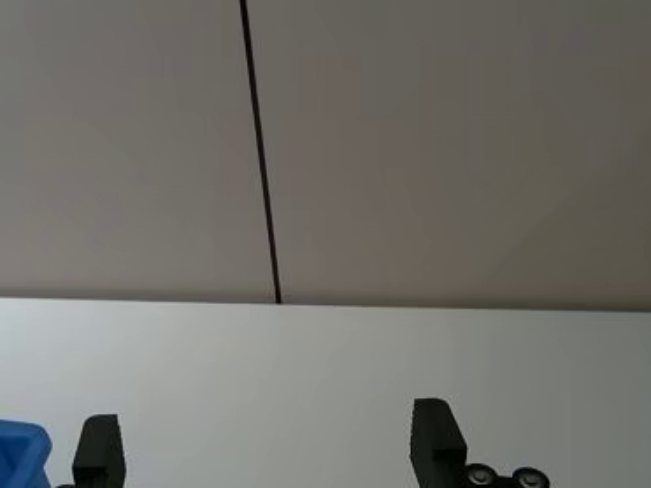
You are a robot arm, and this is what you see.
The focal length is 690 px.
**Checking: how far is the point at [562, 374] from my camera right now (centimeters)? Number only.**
47.0

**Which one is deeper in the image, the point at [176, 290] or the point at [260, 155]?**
point at [176, 290]

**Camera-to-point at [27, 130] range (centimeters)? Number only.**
49.1

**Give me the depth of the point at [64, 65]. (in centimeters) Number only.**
46.1

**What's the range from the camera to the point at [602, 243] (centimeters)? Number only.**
49.5

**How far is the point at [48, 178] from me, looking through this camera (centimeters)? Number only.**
51.2

